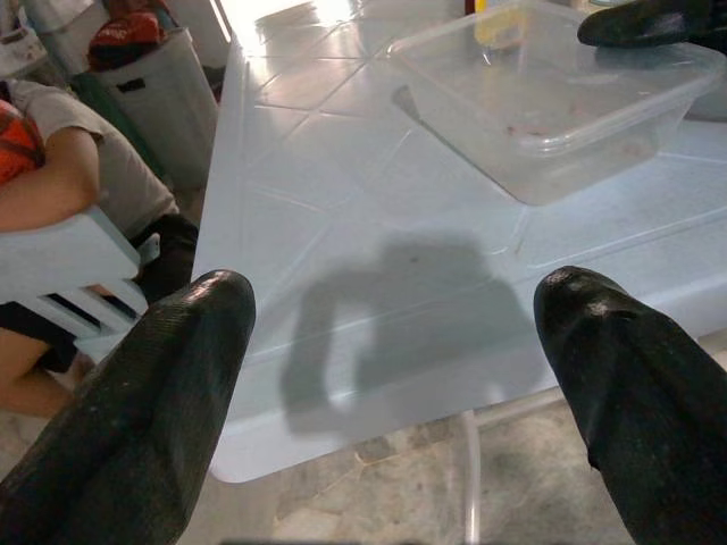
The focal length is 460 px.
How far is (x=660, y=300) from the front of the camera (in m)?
0.18

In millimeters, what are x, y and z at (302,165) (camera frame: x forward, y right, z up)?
(341, -48, 81)

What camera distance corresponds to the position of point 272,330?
8.79 inches

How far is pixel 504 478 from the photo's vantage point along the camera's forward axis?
831mm

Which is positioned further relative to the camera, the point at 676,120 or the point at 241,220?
the point at 241,220

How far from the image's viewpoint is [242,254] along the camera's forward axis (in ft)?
0.91

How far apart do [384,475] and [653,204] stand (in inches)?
30.87

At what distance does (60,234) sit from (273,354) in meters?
0.61

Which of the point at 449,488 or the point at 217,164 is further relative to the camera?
the point at 449,488

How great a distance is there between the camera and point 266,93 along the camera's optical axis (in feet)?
1.57

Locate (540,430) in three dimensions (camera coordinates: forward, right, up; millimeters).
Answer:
(877, 330, -299)

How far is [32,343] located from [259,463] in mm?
850

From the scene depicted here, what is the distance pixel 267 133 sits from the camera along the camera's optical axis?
0.40 m

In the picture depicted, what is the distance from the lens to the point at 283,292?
0.24 metres

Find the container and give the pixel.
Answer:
(545,91)

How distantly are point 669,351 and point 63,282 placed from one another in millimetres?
878

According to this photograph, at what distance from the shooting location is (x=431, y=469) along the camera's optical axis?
2.833 ft
